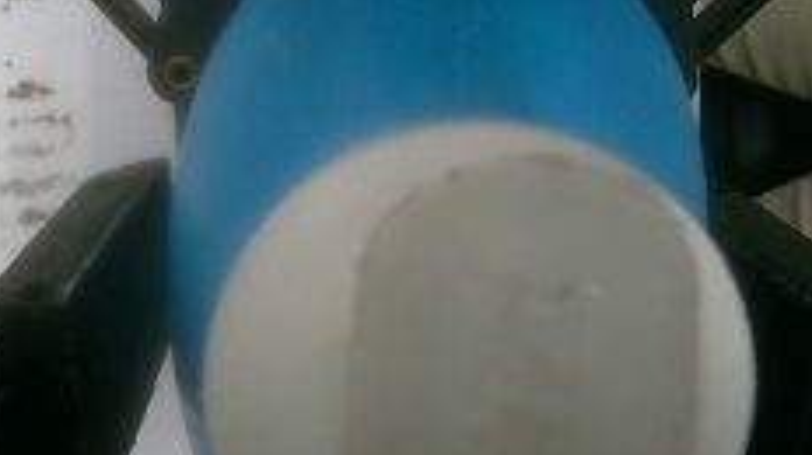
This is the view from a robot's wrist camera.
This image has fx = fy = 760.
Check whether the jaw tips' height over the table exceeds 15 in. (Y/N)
N

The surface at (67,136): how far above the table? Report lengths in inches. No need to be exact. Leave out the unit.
0

